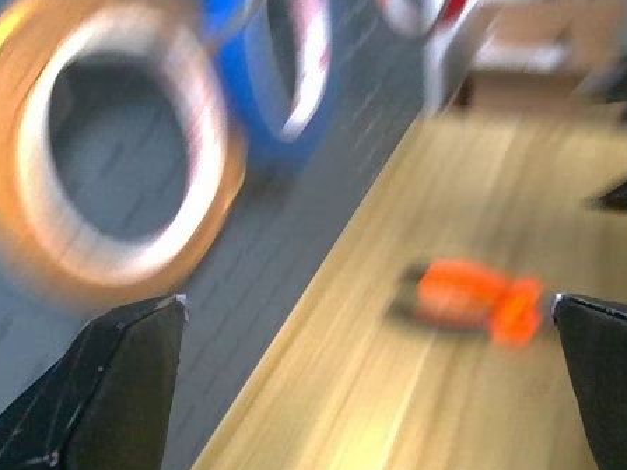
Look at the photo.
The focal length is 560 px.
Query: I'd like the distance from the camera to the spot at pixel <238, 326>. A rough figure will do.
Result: 34 cm
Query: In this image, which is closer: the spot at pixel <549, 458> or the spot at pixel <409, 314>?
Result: the spot at pixel <549, 458>
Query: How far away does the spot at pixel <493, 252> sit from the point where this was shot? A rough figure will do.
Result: 39 cm
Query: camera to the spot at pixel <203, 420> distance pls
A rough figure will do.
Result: 31 cm
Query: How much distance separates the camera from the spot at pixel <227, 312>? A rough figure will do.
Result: 33 cm
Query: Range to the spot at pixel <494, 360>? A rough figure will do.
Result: 32 cm
